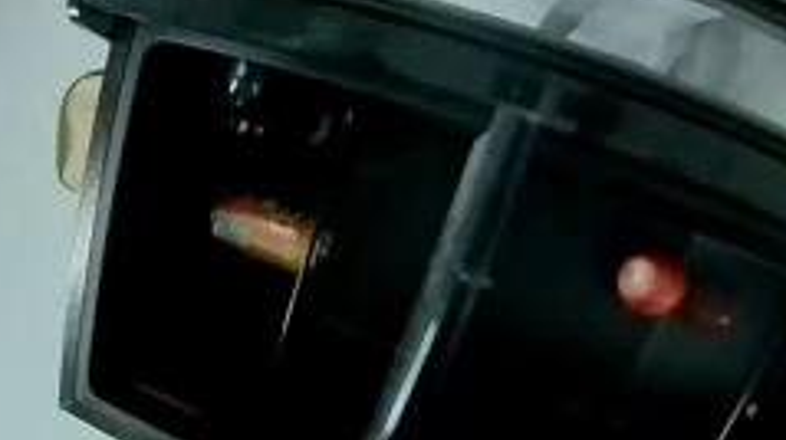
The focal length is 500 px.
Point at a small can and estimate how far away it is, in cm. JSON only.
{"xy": [254, 228], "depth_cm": 46.3}
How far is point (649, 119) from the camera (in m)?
0.217
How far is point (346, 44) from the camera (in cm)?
25.3
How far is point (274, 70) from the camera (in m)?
0.352
